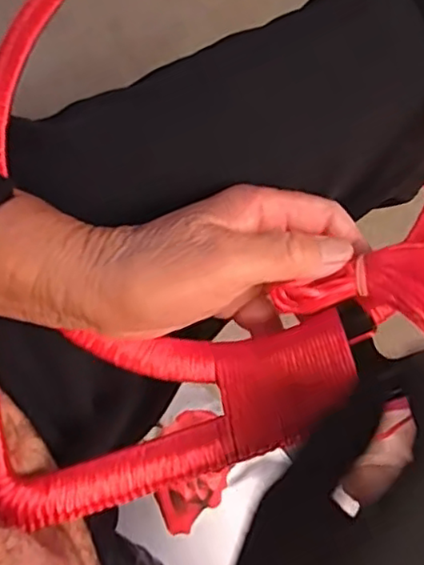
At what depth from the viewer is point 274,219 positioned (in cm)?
28.2

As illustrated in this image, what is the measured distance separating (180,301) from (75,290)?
0.045 metres

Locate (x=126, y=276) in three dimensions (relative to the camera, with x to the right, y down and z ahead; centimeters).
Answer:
(-3.5, -0.4, 26.0)

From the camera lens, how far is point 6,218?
27.1 cm

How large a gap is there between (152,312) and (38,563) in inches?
4.19

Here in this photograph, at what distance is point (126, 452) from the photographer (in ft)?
1.006

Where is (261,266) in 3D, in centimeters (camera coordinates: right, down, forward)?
(2.2, -0.8, 26.2)

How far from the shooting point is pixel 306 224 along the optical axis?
287mm

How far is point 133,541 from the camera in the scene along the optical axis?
0.438 m

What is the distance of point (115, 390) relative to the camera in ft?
1.211

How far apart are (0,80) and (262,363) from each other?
0.712 ft

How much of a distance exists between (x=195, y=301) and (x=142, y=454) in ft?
0.288

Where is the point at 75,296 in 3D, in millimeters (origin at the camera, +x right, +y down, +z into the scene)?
(-57, 4, 267)

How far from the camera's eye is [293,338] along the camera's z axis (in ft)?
0.974

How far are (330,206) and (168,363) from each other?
110 mm

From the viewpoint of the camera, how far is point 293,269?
26.9cm

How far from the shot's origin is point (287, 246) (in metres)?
0.266
